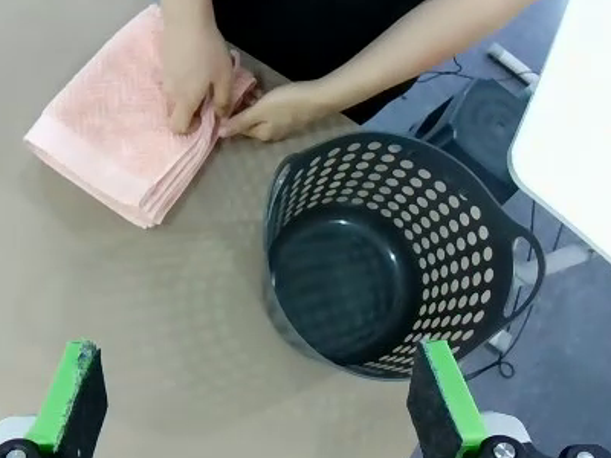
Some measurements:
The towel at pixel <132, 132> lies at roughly 24.9 inches from the camera.
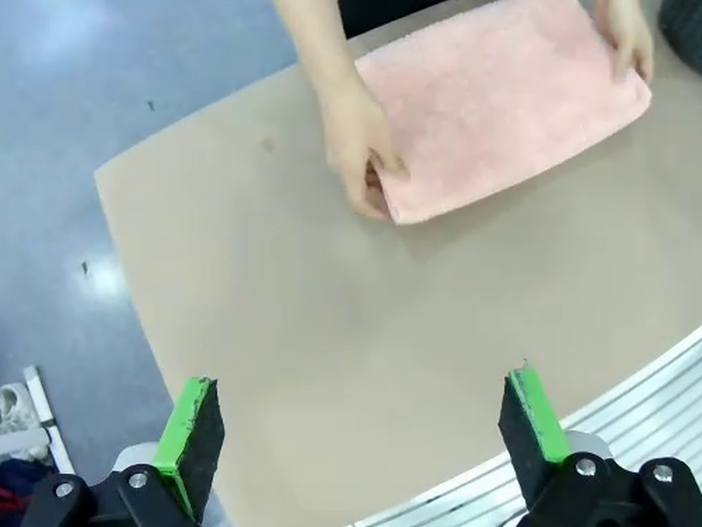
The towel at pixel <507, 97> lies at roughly 24.2 inches from the camera.
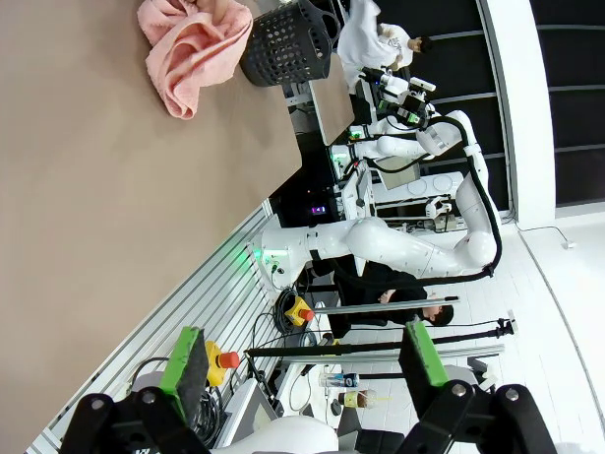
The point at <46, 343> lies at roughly 12.4 inches from the camera.
